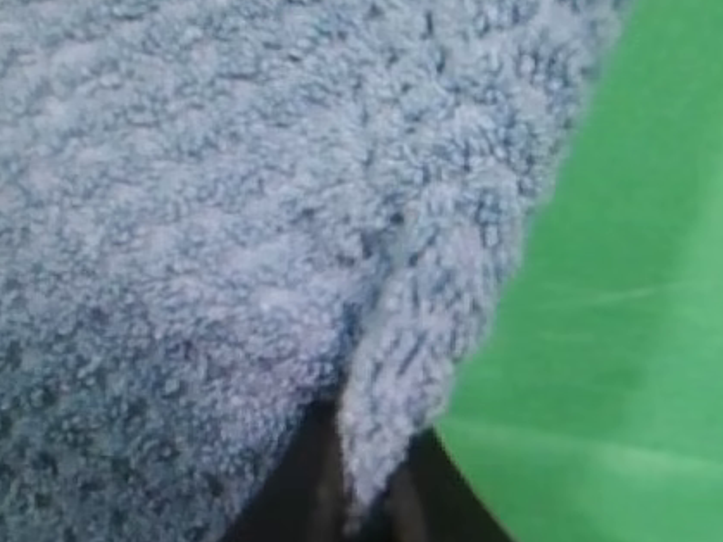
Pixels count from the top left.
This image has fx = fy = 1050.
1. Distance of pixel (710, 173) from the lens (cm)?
17.6 centimeters
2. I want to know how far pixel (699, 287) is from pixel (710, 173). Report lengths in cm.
1.9 centimeters
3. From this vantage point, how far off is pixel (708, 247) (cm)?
17.8 centimeters
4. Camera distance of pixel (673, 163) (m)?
0.175 meters
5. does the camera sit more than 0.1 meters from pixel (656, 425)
Yes
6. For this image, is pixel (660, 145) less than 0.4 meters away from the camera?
Yes
